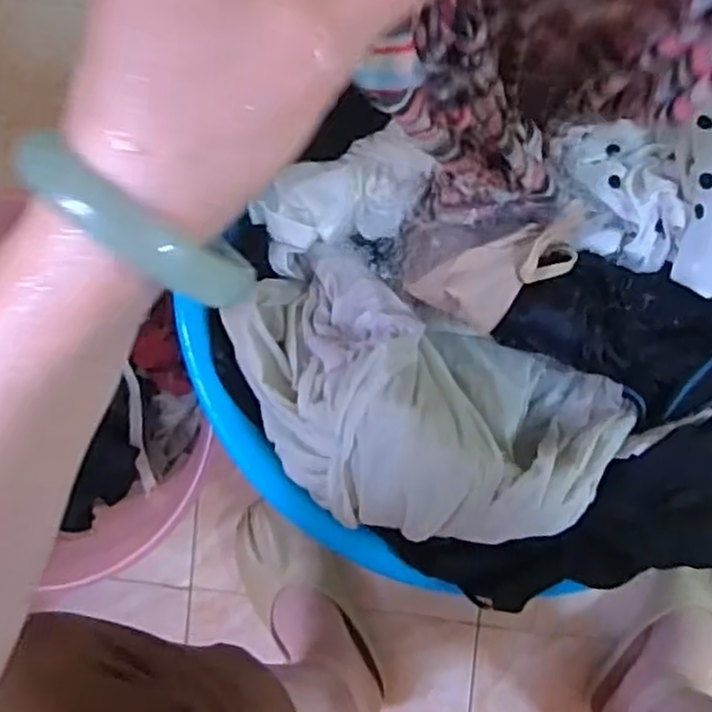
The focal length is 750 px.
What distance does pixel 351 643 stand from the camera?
0.709m

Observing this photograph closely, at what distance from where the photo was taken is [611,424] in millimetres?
539

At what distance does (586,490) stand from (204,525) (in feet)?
1.363

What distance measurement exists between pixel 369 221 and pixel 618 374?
0.224 m

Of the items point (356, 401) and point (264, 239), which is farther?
point (264, 239)

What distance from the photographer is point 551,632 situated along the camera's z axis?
0.750 metres

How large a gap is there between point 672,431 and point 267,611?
42.6 cm

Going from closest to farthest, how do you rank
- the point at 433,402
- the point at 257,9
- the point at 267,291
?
the point at 257,9 < the point at 433,402 < the point at 267,291

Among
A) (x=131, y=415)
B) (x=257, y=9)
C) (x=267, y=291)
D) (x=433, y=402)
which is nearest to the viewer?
(x=257, y=9)

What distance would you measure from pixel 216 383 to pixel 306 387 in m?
0.083

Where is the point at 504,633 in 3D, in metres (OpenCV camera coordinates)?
(0.149, 0.279, 0.754)

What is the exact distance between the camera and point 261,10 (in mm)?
161

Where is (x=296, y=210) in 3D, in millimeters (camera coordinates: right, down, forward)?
(-47, -116, 598)

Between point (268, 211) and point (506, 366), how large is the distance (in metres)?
0.226

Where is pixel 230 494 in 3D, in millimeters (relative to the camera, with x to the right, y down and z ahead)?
(-127, 140, 759)

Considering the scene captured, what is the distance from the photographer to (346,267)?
599mm

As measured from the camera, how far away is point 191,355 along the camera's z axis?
1.932 feet

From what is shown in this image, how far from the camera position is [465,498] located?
19.70 inches

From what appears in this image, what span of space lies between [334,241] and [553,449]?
236 millimetres

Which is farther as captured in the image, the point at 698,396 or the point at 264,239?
the point at 264,239

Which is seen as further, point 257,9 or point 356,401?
point 356,401

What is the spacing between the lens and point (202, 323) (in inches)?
22.91

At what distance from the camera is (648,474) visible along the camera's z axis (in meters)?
0.523
